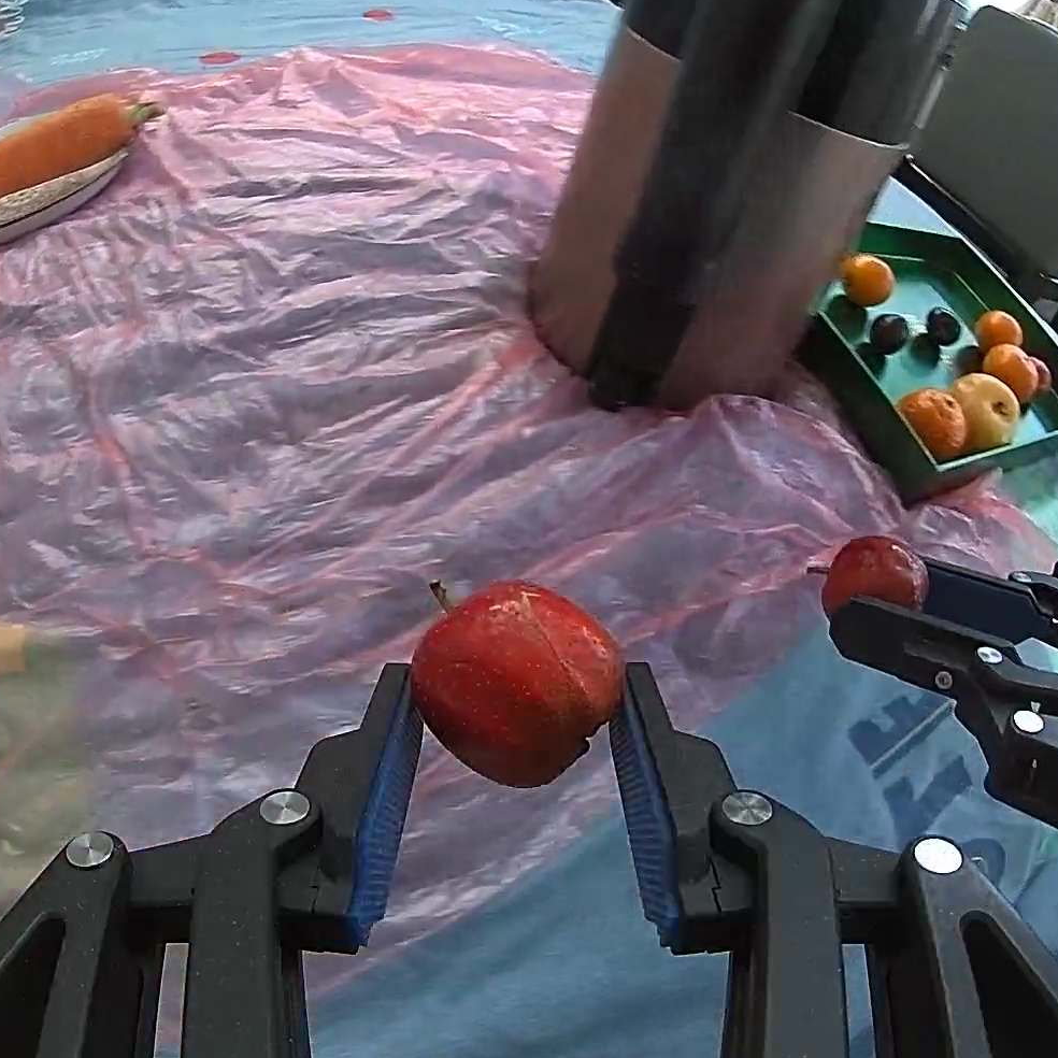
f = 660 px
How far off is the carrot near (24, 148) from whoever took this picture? Roughly 29.4 centimeters.
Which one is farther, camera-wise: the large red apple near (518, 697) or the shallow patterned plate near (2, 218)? The shallow patterned plate.
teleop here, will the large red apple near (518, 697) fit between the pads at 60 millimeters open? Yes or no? Yes.
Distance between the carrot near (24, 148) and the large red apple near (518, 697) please Roughly 45.9 centimeters.
